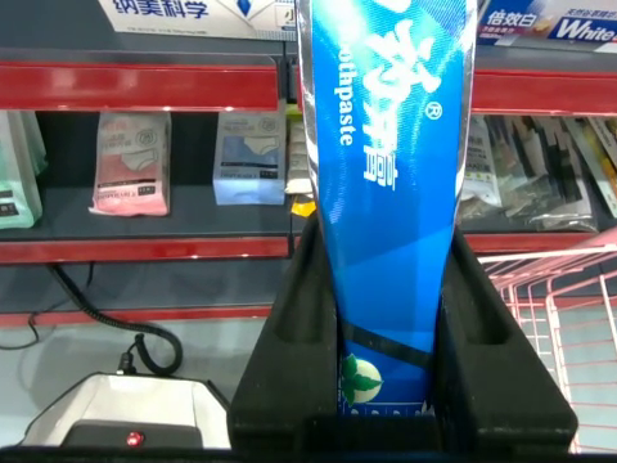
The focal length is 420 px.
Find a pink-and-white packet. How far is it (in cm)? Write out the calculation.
Pixel: (133, 133)
Opposite edges: (96, 162), (167, 164)
Size in the image = √((167 − 96)² + (164 − 162)²) = 71 px
True size ≈ 11.7 cm
Depth = focal length × true size ÷ size in the image = 420 × 11.7 ÷ 71 = 69.2 cm
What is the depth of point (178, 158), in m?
0.744
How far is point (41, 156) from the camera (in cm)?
69.8
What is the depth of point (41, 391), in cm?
106.0
